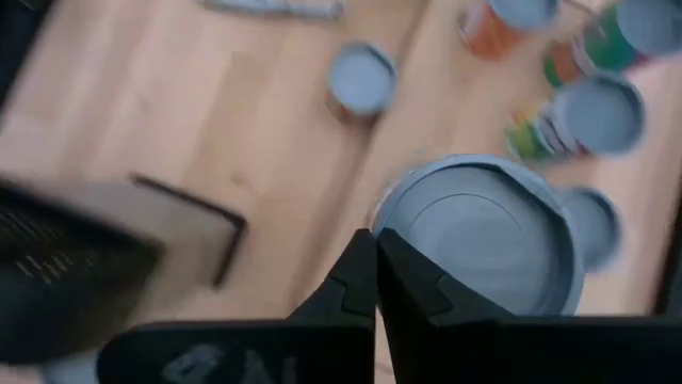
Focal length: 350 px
Q1. hey which is further back, the spot at [21, 44] or the can at [481, 240]
Answer in JSON.
A1. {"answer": "spot at [21, 44]"}

